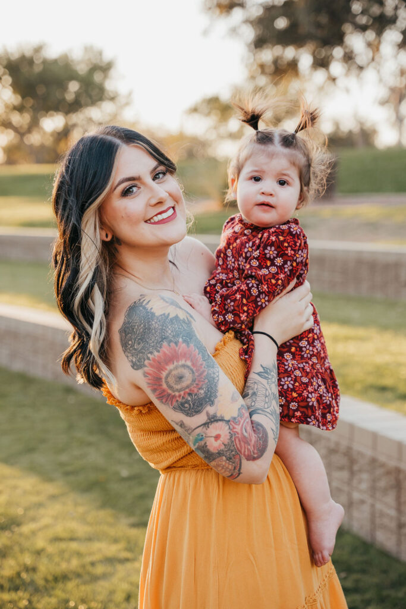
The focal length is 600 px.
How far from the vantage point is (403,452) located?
3277mm

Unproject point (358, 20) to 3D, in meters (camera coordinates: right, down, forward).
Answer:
(4.86, -8.86, 18.62)

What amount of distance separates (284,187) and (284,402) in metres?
0.79

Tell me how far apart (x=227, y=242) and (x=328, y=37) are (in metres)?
19.3

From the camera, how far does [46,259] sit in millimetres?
12562

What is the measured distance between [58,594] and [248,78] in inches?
845

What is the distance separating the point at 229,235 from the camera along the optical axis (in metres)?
2.26

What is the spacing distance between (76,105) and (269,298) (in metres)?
49.0

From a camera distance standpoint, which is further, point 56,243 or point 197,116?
point 197,116

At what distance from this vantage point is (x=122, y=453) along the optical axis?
5.25m

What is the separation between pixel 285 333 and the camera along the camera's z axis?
76.2 inches

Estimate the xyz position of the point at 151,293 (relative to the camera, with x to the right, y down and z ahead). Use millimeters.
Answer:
(-151, -33, 1766)

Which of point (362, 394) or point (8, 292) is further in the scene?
point (8, 292)

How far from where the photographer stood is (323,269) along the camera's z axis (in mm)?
8500

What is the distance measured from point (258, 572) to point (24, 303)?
721cm

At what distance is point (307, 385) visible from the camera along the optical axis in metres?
1.98

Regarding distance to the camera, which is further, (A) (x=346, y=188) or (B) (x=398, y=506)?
(A) (x=346, y=188)

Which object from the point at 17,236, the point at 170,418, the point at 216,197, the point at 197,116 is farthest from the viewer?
the point at 197,116

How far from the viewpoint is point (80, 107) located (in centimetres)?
4709

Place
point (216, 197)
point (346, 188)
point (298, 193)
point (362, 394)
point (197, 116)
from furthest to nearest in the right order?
point (197, 116) → point (346, 188) → point (216, 197) → point (362, 394) → point (298, 193)

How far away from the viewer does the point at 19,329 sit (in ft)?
23.5

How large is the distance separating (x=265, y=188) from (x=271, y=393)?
0.77 metres

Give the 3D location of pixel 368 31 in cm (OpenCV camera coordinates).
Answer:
(537, -885, 1933)
